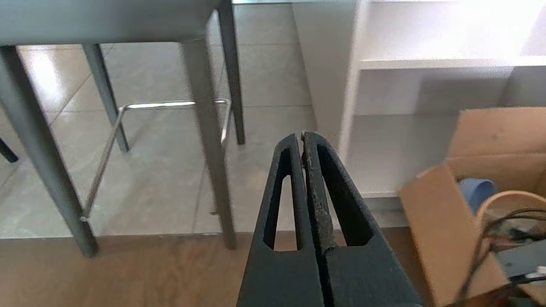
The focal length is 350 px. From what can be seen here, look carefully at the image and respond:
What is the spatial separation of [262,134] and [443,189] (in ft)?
2.14

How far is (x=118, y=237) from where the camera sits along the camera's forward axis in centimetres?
91.3

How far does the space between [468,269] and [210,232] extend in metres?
0.59

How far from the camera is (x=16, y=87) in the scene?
1.973 feet

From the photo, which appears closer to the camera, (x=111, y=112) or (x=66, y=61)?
(x=111, y=112)

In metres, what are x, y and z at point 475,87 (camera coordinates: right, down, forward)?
(0.605, -0.195, 1.043)

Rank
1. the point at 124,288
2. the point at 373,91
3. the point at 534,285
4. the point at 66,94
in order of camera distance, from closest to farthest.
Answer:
the point at 534,285, the point at 124,288, the point at 373,91, the point at 66,94

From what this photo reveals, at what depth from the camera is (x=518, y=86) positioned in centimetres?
99.1

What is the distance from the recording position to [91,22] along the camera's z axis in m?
0.53

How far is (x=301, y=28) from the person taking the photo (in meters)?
1.52

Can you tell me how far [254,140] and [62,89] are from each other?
92.9 centimetres

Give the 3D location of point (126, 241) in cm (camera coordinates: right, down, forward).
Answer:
(-37.4, 22.6, 90.4)

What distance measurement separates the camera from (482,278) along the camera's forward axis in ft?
1.88

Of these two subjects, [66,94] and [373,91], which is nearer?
[373,91]

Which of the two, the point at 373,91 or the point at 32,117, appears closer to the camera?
the point at 32,117

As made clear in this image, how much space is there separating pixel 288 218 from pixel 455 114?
0.62 m

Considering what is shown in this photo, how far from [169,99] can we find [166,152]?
339mm

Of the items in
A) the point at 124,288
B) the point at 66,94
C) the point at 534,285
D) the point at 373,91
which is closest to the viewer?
the point at 534,285

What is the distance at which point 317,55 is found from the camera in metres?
1.06

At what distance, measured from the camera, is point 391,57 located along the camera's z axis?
2.086 ft

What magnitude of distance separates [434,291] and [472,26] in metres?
0.55

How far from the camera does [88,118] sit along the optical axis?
1336 mm

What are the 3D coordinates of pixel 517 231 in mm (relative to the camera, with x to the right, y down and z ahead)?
(503, 161, 715)
